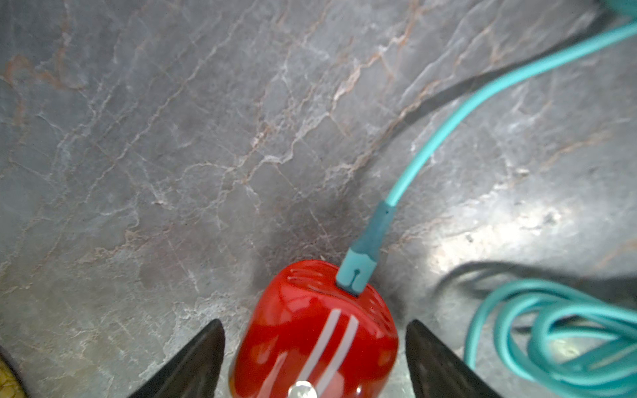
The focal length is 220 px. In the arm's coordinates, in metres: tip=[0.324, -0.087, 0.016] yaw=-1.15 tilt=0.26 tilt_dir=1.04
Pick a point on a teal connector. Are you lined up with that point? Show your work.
Teal connector: pixel (362, 265)
Going straight down, the gripper lands at: (316, 327)
Gap right in the picture ≈ 0.017 m
Gap up in the picture ≈ 0.034 m
Picture right, in the arm's axes = (cos(yaw), sin(yaw)) = (cos(-1.15), sin(-1.15)) = (0.408, -0.913)
Picture up, in the arm's axes = (-sin(yaw), cos(yaw)) = (0.913, 0.408)
Move = gap right × picture right + gap up × picture up = 0.017 × (0.408, -0.913) + 0.034 × (0.913, 0.408) = (0.038, -0.002) m
Target = tip + move = (0.324, -0.087) + (0.038, -0.002) = (0.362, -0.089) m
Distance to move = √(0.038² + (-0.002)²) = 0.038 m
Lined up (within 0.02 m)? 0.038 ≥ 0.02, so no
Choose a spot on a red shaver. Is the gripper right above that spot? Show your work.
Red shaver: pixel (303, 310)
Going straight down, the gripper lands at: (316, 327)
Gap right in the picture ≈ -0.001 m
Gap up in the picture ≈ 0.021 m
Picture right, in the arm's axes = (cos(yaw), sin(yaw)) = (cos(-1.15), sin(-1.15)) = (0.408, -0.913)
Picture up, in the arm's axes = (-sin(yaw), cos(yaw)) = (0.913, 0.408)
Move = gap right × picture right + gap up × picture up = -0.001 × (0.408, -0.913) + 0.021 × (0.913, 0.408) = (0.019, 0.009) m
Target = tip + move = (0.324, -0.087) + (0.019, 0.009) = (0.343, -0.078) m
Distance to move = √(0.019² + 0.009²) = 0.021 m
Lined up (within 0.02 m)? 0.021 ≥ 0.02, so no
